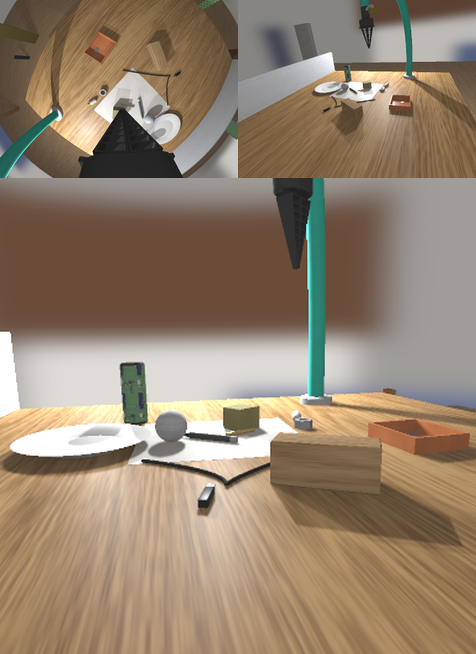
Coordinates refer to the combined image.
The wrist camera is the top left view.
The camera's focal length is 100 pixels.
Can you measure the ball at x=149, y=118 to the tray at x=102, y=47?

16.1 inches

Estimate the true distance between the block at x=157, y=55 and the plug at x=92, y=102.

14.5 inches

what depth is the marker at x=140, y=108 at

18.6 inches

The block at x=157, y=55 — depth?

15.0 inches

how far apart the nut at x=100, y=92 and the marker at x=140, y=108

8.3 inches

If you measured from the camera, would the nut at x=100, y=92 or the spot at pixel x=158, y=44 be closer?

the spot at pixel x=158, y=44

